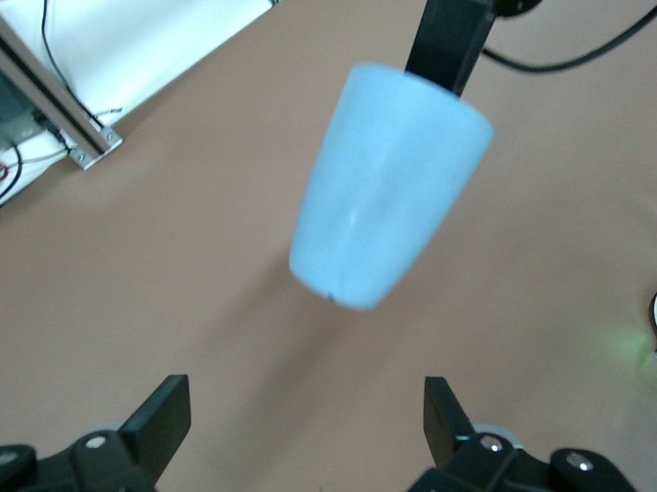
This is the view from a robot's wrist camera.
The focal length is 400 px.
[request] Give the depth of the cup @ column 385, row 190 relative to the camera. Roughly is fine. Spell it out.
[reply] twenty-seven centimetres
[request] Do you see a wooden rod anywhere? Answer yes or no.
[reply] no
[request] Tell me how far into the scene the spot at pixel column 355, row 408 sits, measured from the camera. Roughly is fine. Spell it out.
[reply] sixty-four centimetres
[request] how far away is the spot at pixel column 618, row 360 from the camera in this shot
Roughly is fine. Spell it out.
[reply] seventy-one centimetres
